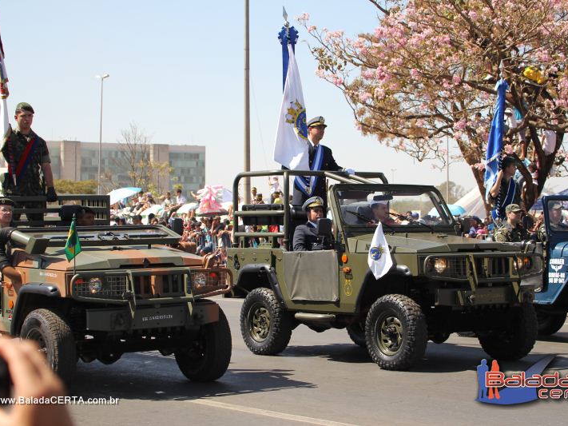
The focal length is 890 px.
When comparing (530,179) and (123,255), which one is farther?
(530,179)

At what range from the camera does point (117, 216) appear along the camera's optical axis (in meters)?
26.0

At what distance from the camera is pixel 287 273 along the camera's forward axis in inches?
405

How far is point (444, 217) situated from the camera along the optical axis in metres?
10.6

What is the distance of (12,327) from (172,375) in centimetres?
180

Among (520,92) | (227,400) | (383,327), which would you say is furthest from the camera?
(520,92)

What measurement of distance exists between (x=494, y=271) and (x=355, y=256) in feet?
4.77

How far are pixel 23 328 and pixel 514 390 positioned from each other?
4.33m

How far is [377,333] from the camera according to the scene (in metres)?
9.20

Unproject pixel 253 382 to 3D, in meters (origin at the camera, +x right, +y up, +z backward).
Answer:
(-0.29, -1.62, -8.57)

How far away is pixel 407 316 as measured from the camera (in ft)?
28.8

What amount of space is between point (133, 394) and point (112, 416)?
1.03 m

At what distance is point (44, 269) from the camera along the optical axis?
785 cm

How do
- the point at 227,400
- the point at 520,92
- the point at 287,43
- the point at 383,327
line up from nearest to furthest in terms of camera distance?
1. the point at 227,400
2. the point at 383,327
3. the point at 287,43
4. the point at 520,92

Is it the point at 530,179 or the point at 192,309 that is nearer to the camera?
the point at 192,309

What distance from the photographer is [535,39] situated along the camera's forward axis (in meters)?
19.1

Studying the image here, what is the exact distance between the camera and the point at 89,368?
9.59m

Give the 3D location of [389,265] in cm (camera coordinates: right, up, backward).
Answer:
(105, -53, -893)

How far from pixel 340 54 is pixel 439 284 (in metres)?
12.6

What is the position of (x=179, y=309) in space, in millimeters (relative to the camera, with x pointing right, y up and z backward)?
(-920, -850, -7871)

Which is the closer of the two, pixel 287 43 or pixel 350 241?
pixel 350 241

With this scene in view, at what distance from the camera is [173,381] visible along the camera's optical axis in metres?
8.64

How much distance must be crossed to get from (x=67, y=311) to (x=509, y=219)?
621 cm
